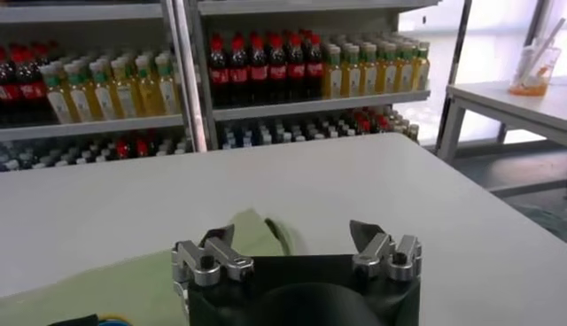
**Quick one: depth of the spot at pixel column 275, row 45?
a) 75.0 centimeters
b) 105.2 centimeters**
b

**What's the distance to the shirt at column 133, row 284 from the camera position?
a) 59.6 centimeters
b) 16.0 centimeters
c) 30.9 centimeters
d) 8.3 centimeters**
c

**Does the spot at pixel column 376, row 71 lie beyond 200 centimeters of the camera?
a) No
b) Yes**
a

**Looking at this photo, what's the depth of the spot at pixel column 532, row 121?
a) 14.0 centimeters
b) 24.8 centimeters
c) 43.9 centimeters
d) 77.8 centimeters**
d

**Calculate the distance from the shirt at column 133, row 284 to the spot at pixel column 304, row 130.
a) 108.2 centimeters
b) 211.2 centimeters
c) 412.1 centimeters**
a

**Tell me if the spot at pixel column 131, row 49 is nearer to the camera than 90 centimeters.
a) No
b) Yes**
a

